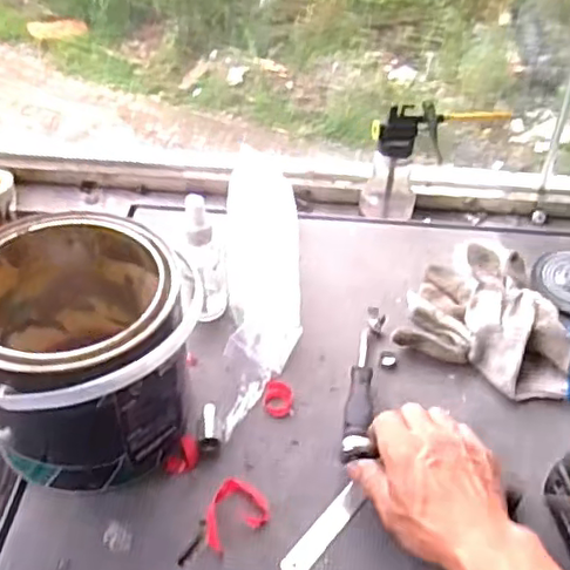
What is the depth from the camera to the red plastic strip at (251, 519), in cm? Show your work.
Edges: (222, 481), (222, 552)
Actual span across the line of sight ~ 5.5 cm
Span in pixels = 552 - 481 = 71 px
Focal length ~ 710 px
Distance = focal length * actual span / span in pixels = 710 * 5.5 / 71 = 55.0 cm
